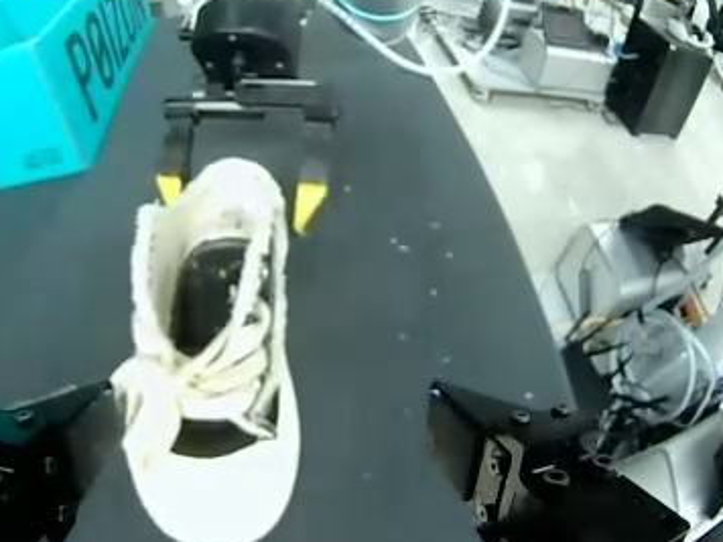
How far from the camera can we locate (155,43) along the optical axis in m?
0.531

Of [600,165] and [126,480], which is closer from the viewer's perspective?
[126,480]

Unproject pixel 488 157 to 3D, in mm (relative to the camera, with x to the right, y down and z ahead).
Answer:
(512, -430, 1601)

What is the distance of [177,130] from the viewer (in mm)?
294

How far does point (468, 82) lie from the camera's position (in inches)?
72.70

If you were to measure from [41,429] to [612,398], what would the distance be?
115.8 centimetres

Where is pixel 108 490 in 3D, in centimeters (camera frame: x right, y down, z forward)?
(-14.7, 14.1, 20.7)

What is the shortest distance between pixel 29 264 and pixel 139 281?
20.1 cm

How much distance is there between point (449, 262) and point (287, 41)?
7.97 inches

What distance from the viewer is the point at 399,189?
37.7 cm

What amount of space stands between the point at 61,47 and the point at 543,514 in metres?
0.461

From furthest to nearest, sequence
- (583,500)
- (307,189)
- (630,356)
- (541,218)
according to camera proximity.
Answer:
(541,218), (630,356), (307,189), (583,500)

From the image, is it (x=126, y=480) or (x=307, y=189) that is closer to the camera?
(x=126, y=480)

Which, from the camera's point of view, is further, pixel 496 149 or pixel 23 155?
pixel 496 149

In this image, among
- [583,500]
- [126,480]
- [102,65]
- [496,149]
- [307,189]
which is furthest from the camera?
[496,149]

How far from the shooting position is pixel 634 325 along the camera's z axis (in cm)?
84.2

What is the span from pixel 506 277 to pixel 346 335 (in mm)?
139

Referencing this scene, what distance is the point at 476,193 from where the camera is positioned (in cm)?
38.4

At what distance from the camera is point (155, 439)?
0.162m

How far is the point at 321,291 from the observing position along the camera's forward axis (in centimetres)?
30.9

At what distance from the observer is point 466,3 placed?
2.565 metres

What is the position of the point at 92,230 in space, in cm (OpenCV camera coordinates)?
(-23.2, -3.3, 31.9)

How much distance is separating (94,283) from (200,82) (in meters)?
0.300
